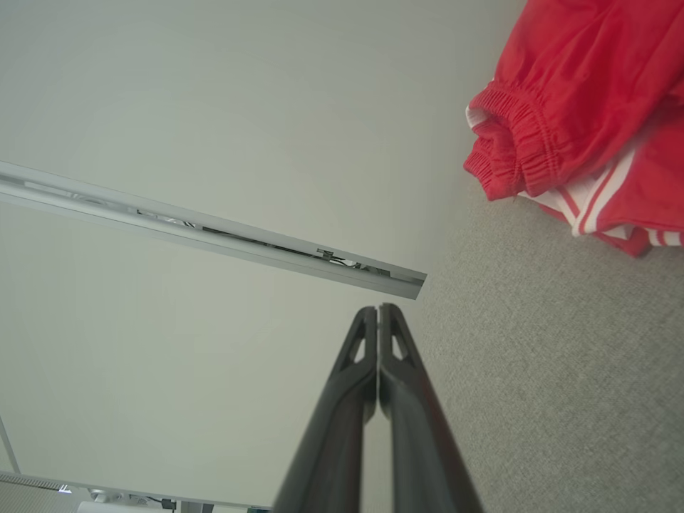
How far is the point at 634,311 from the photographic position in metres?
0.158

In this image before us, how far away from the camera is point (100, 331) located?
2.739 feet

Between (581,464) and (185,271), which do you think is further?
(185,271)

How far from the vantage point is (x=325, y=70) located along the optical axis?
2.017ft

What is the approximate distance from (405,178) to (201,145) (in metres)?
0.376

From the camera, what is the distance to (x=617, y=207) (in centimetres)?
15.6

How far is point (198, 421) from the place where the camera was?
94.6 cm

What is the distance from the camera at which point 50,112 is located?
66.4 centimetres

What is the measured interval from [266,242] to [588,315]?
63.8 centimetres

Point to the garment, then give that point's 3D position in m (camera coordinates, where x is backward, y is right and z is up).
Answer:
[640,113], at (-0.160, 0.143, 0.070)

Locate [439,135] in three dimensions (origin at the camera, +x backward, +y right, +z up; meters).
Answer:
(-0.645, 0.176, 0.219)

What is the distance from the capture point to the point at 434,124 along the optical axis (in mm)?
638

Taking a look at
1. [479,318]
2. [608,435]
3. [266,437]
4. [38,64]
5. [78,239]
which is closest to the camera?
[608,435]

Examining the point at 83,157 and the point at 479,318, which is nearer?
the point at 479,318

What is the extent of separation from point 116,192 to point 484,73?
70.2 cm

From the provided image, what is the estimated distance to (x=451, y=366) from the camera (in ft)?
1.045

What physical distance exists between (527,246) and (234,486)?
1.171 metres

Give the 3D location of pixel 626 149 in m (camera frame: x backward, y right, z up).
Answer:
(-0.169, 0.144, 0.055)
